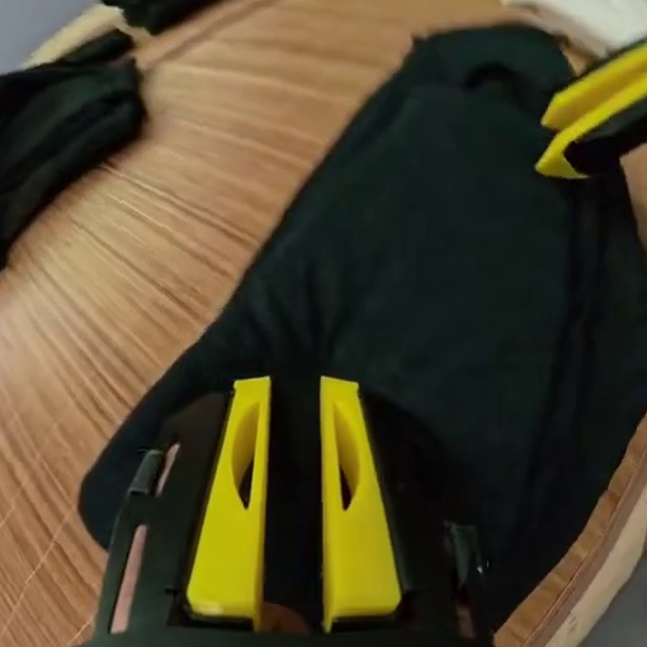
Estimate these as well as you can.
Q1. Tell me the distance from the viewpoint to the black pants at (438, 254). Roughly is fine.
A1. approx. 0.27 m

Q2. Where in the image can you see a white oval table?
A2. not in view

Q3. Point to a wooden table, then give the depth in m.
A3. (94, 279), 0.36 m

